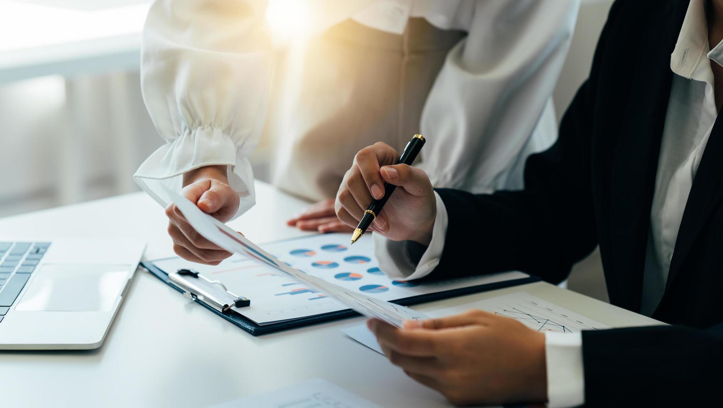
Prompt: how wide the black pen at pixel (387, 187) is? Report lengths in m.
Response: 0.011

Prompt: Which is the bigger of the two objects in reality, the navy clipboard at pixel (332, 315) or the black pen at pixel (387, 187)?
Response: navy clipboard

